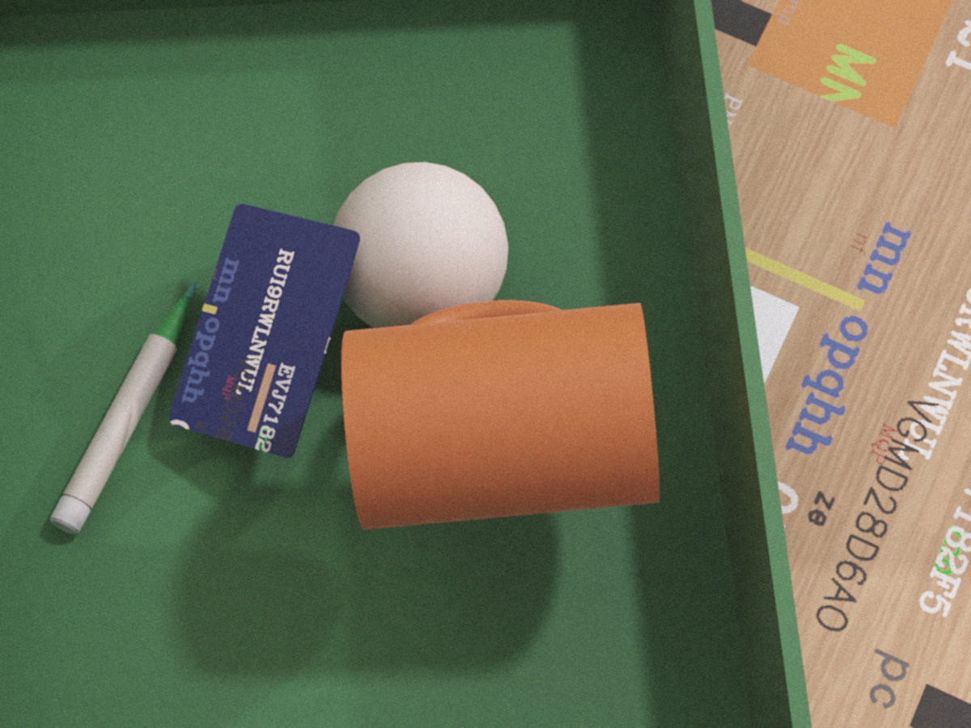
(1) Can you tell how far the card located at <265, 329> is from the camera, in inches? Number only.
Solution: 30.8
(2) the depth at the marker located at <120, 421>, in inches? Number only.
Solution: 31.3
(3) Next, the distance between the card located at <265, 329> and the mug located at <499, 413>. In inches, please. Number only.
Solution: 5.1
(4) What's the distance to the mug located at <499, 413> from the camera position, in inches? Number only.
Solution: 27.2
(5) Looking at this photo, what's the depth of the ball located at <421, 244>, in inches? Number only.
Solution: 30.3
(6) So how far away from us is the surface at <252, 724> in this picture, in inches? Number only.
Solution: 30.1
